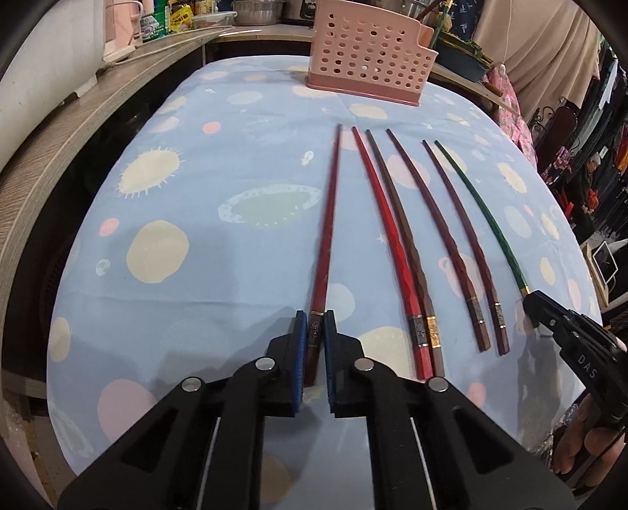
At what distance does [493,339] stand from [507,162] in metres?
0.318

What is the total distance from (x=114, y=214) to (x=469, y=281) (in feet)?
0.914

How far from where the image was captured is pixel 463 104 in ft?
1.341

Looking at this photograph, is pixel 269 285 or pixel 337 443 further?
pixel 269 285

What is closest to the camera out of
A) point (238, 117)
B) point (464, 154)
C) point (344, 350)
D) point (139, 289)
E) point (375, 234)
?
point (344, 350)

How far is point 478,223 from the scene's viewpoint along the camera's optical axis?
7.44 inches

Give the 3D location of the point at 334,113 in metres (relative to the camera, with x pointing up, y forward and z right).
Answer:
(0.164, 0.246, 0.023)

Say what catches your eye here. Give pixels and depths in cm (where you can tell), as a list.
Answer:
- blue patterned tablecloth [236, 275]: 13.5 cm
- pink perforated utensil holder [369, 51]: 23.5 cm
- bright red chopstick [397, 251]: 15.5 cm
- wooden shelf [59, 130]

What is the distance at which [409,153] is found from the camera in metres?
0.225

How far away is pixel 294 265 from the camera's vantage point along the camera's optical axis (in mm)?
143

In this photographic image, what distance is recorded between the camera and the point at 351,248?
15.5cm

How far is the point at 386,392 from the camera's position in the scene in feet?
0.207

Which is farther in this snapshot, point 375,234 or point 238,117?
point 238,117

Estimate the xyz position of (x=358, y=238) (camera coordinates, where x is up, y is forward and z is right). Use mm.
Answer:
(11, 160, 29)

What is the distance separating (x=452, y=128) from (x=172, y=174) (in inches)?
14.71

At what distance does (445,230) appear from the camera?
0.173 m

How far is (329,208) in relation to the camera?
16.8 centimetres
